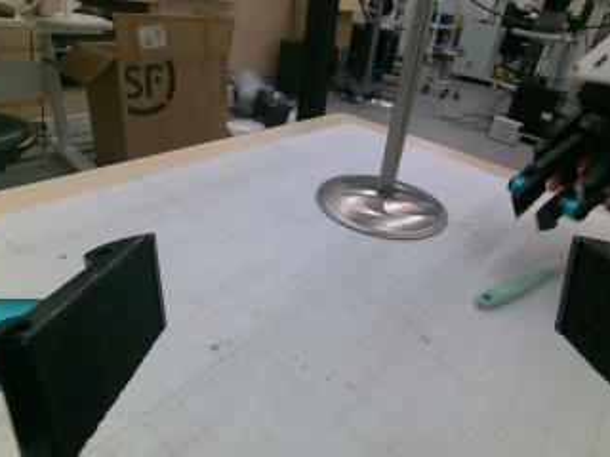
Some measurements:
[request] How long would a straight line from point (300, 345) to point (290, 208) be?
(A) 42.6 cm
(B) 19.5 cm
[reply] (B) 19.5 cm
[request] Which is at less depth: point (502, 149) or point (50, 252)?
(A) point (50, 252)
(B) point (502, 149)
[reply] (A) point (50, 252)
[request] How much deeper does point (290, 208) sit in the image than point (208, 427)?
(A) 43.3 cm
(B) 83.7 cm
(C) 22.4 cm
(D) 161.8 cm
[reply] (C) 22.4 cm
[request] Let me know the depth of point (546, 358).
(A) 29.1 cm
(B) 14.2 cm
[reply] (A) 29.1 cm
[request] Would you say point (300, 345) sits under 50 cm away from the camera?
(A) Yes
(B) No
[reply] (A) Yes
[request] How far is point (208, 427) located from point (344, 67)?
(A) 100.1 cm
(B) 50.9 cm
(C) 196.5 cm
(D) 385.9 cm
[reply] (D) 385.9 cm
